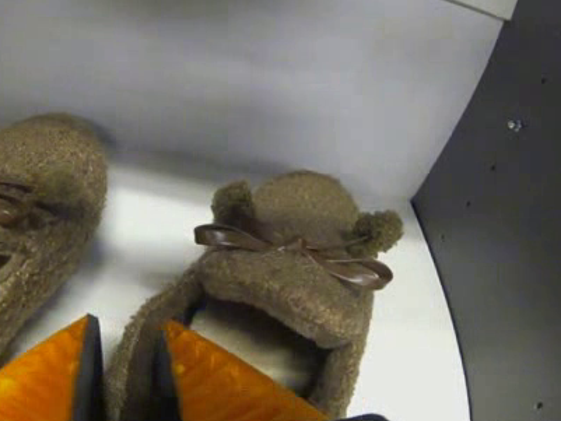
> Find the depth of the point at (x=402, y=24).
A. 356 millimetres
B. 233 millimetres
B
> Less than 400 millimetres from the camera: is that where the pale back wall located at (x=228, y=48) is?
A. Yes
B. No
A
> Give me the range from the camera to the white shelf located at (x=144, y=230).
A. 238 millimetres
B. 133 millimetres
A
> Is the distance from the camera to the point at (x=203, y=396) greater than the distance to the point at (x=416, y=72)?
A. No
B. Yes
A
